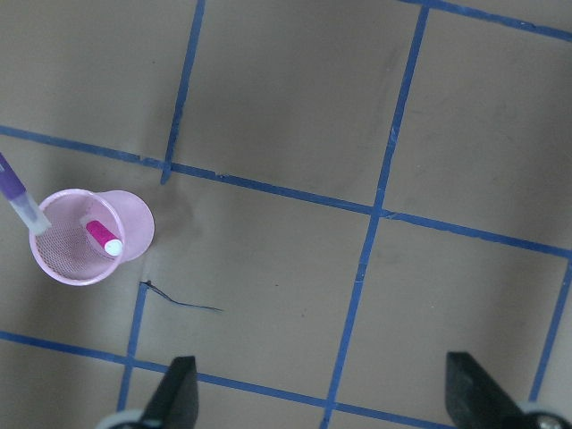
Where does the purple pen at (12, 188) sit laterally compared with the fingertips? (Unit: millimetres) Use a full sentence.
Seen from the wrist camera, the purple pen at (12, 188) is offset from the fingertips by 226 mm left.
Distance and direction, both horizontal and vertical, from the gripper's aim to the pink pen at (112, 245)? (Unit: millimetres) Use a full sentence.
In the wrist camera view, aligning the jaws with the pink pen at (112, 245) takes a move of 168 mm left and 7 mm up.
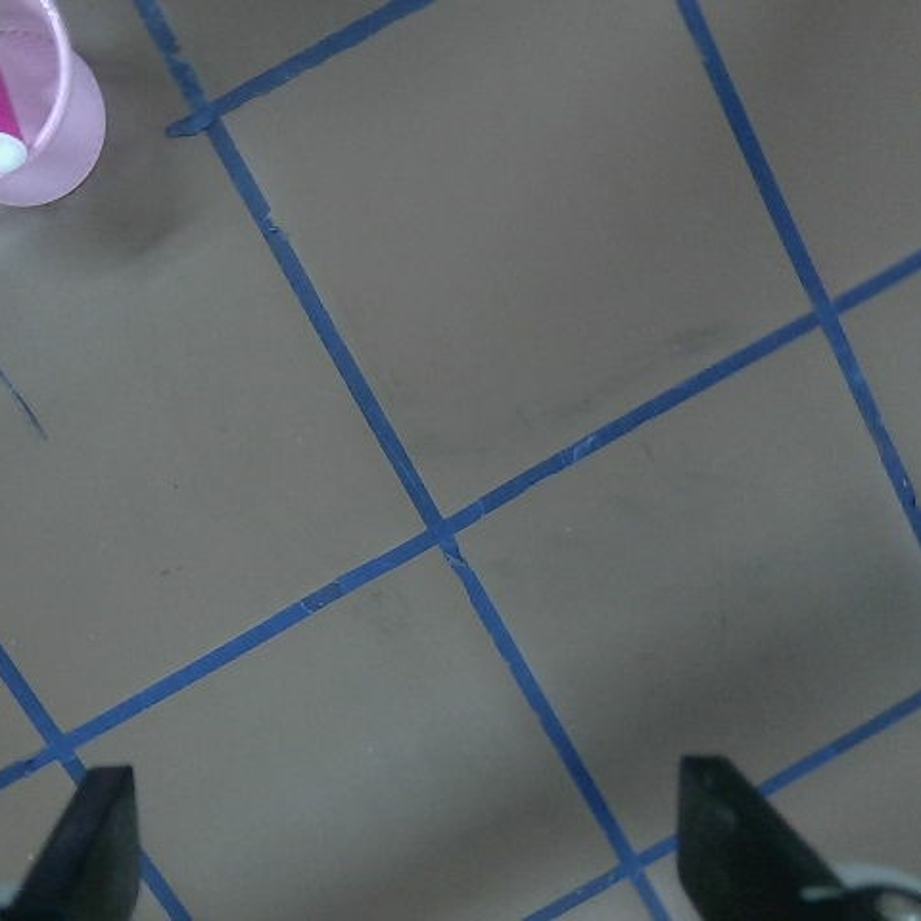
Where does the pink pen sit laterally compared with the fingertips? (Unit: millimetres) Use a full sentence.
Seen from the wrist camera, the pink pen is offset from the fingertips by 133 mm left.
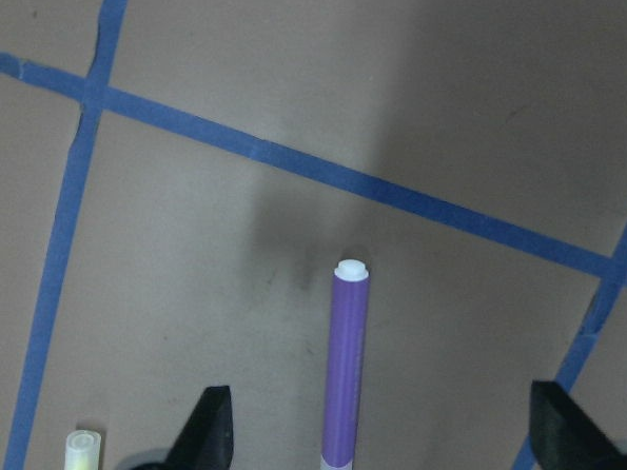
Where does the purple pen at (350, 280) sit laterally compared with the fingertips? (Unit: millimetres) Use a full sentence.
Seen from the wrist camera, the purple pen is offset from the fingertips by 8 mm left.
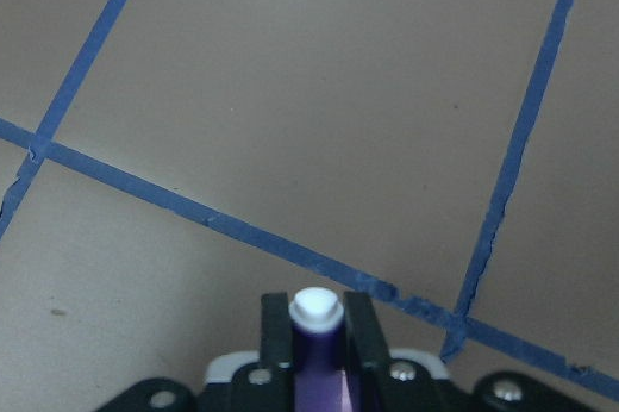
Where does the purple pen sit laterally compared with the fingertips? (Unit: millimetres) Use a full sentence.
Seen from the wrist camera, the purple pen is offset from the fingertips by 1 mm left.
